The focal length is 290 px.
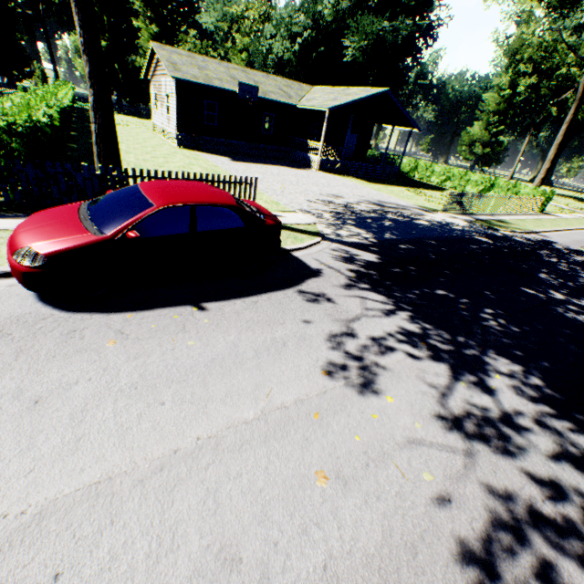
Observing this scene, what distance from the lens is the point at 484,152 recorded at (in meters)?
67.2

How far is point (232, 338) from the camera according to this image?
15.5 feet

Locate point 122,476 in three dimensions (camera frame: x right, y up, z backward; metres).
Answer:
(-1.61, -1.76, -2.78)

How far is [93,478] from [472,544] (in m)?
3.63

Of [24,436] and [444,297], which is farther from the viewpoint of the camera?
[444,297]

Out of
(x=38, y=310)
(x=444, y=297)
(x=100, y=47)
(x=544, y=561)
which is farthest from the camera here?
(x=100, y=47)

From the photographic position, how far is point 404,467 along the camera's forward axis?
332 cm

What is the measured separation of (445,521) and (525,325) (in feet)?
18.7

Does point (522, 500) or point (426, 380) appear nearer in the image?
point (522, 500)

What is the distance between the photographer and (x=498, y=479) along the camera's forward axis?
3391 millimetres

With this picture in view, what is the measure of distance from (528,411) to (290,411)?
367 cm

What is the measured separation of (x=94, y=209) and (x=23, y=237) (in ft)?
3.83

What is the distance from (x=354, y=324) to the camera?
5.67m

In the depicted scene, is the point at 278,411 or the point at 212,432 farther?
the point at 278,411

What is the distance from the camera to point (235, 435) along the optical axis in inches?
131

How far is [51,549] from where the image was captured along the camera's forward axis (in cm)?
227

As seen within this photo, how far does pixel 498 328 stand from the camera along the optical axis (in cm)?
647

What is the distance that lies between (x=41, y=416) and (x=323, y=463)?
3.09 metres

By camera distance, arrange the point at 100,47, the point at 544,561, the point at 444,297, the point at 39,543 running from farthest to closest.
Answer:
the point at 100,47
the point at 444,297
the point at 544,561
the point at 39,543

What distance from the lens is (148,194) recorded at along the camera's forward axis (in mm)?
5375

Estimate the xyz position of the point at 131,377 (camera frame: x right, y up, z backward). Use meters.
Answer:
(-2.07, -1.10, -3.77)

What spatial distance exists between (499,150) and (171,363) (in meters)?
88.3

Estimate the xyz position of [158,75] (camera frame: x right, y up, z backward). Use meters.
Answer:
(-11.30, 18.32, -24.69)
